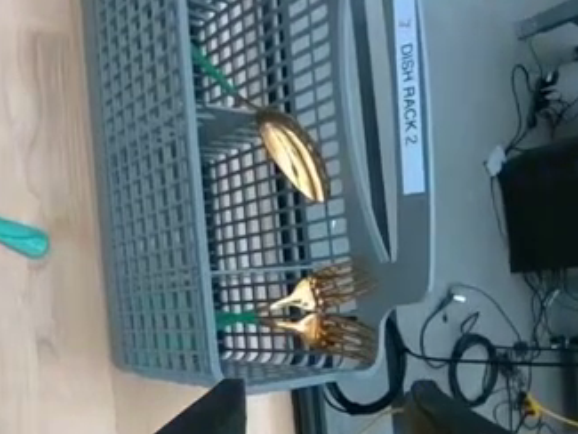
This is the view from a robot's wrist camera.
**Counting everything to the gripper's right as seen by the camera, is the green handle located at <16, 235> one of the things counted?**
no

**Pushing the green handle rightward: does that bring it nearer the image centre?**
yes

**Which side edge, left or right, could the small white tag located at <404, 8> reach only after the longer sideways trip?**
left

